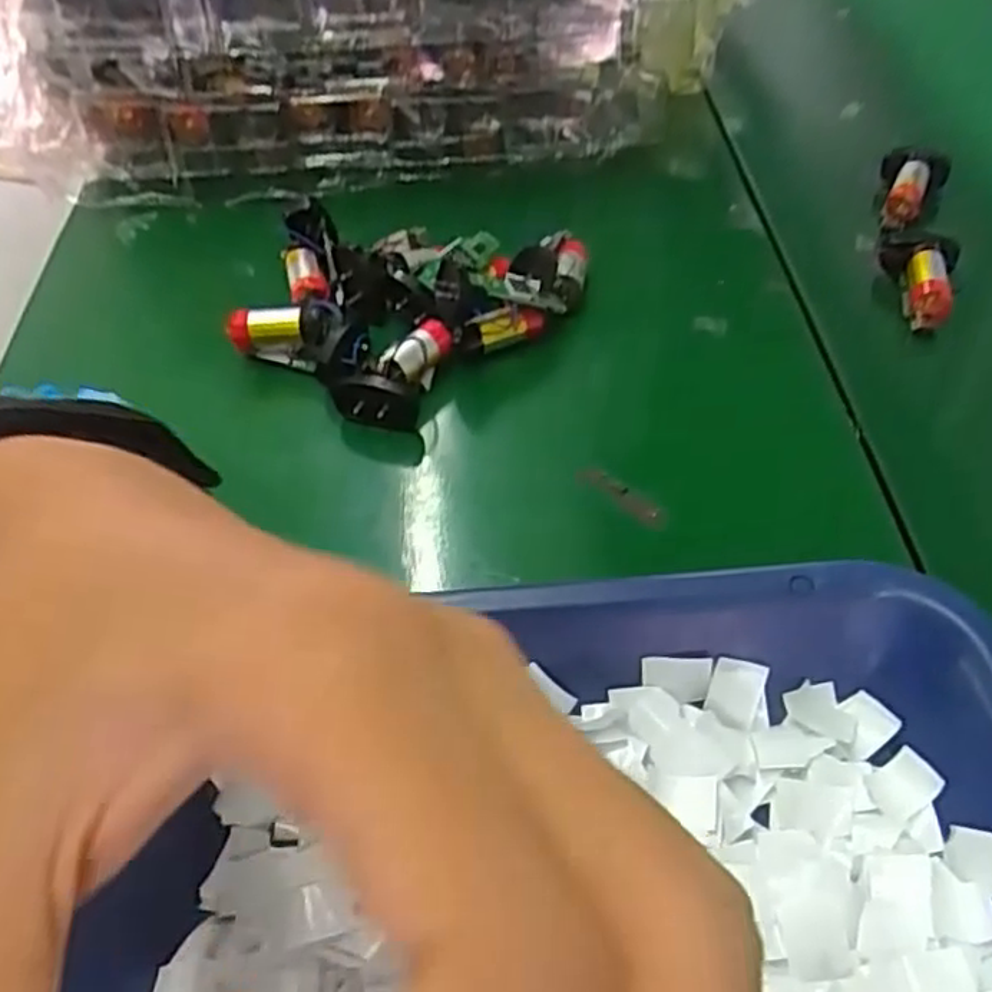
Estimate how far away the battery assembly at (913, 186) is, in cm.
44.5
